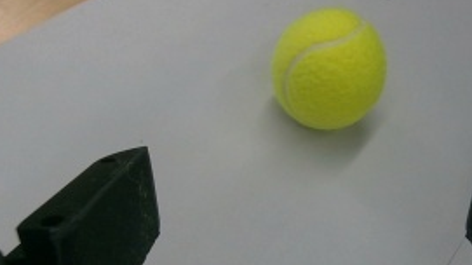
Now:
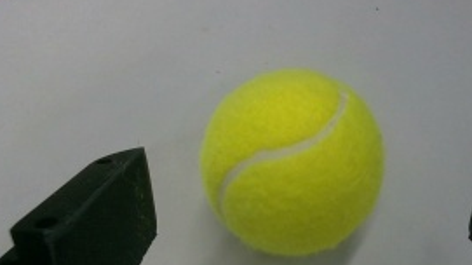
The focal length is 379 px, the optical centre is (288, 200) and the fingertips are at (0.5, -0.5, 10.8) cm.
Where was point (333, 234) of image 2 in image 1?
[354, 105]
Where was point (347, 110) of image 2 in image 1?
[364, 28]
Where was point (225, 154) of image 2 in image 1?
[292, 49]
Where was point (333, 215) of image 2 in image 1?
[354, 86]
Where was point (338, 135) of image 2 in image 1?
[359, 38]
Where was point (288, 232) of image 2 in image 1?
[327, 97]
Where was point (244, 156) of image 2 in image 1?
[304, 47]
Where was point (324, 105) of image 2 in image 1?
[351, 22]
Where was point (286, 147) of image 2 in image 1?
[329, 42]
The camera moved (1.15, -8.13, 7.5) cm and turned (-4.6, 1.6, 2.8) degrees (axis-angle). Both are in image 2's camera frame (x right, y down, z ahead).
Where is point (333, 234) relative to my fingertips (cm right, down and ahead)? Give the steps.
In image 1: (354, 105)
Lens distortion: small
With the camera's turn undone = (354, 105) rotated by (4.6, -1.6, -2.8) degrees = (339, 69)
Parallax in y = 69 - 234 = -165 px
Pixels from centre = 69 - 200 = -131 px
Depth = (focal length * move down - pixels from centre * move ahead) / parallax = (379 * (-8.13) - (-131) * 7.5) / (-165) = (-3081.27 - (-982.5)) / (-165) = -2098.77 / (-165) = 12.7 cm
Right of the camera = (x - centre x) * depth / focal length = (333 - 288) * 12.7 / 379 = 1.5 cm
Down from the camera = (y - centre y) * depth / focal length = (234 - 200) * 12.7 / 379 = 1.1 cm
Offset = (right, down, depth) - fingertips = (1.5, 1.1, 12.7) - (0.5, -0.5, 10.8) = (1.0, 1.6, 1.9) cm
Between the fingers? no
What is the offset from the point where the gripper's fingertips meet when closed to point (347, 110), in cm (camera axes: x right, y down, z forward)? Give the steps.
In image 1: (364, 28)
Lens distortion: small
With the camera's turn undone = (364, 28) rotated by (4.6, -1.6, -2.8) degrees = (346, -13)
Parallax in y = -13 - 110 = -123 px
Pixels from centre = -13 - 200 = -213 px
Depth = (focal length * move down - pixels from centre * move ahead) / parallax = (379 * (-8.13) - (-213) * 7.5) / (-123) = (-3081.27 - (-1597.5)) / (-123) = -1483.77 / (-123) = 12.1 cm
Right of the camera = (x - centre x) * depth / focal length = (347 - 288) * 12.1 / 379 = 1.9 cm
Down from the camera = (y - centre y) * depth / focal length = (110 - 200) * 12.1 / 379 = -2.9 cm
Offset = (right, down, depth) - fingertips = (1.9, -2.9, 12.1) - (0.5, -0.5, 10.8) = (1.4, -2.4, 1.3) cm
Between the fingers? no
